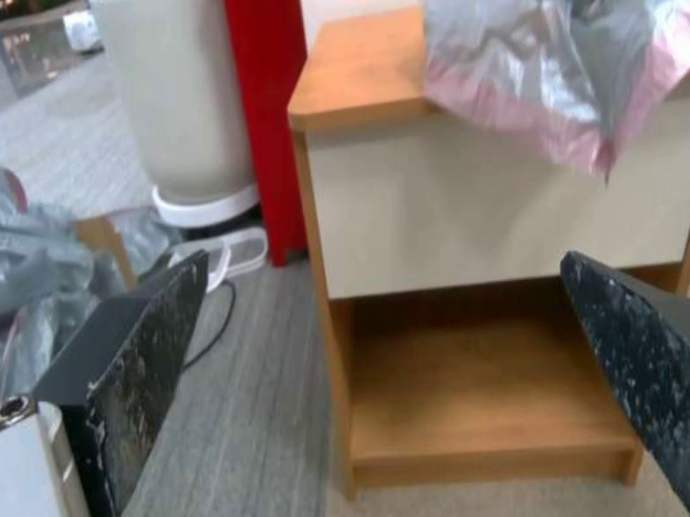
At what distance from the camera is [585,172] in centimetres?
38.9

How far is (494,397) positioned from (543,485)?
4.18 inches

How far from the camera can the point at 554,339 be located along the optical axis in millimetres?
665

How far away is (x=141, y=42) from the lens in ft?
2.929

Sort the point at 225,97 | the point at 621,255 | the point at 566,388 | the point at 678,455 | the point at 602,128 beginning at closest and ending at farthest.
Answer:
1. the point at 678,455
2. the point at 602,128
3. the point at 621,255
4. the point at 566,388
5. the point at 225,97

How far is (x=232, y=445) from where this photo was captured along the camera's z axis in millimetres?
697

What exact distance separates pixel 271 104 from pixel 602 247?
651 millimetres

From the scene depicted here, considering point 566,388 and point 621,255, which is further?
point 566,388

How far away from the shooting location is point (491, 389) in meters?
0.618

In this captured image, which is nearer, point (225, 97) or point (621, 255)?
point (621, 255)

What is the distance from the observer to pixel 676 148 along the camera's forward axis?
37.2 centimetres

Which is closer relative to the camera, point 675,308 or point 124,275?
point 675,308

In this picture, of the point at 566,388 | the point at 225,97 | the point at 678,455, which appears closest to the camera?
the point at 678,455

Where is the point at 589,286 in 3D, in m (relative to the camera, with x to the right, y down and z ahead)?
(0.060, 0.005, 0.105)

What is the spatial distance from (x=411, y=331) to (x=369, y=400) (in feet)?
0.436

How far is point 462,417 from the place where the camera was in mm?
593

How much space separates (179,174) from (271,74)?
33.8 centimetres

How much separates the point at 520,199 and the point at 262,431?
502mm

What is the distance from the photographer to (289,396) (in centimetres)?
75.2

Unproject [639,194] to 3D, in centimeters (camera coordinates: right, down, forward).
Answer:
(27.5, -4.5, 39.4)

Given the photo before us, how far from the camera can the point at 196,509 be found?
62.8 cm

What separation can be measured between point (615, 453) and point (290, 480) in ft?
1.476

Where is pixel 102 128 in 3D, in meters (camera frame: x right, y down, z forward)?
(-1.126, -0.455, 1.958)
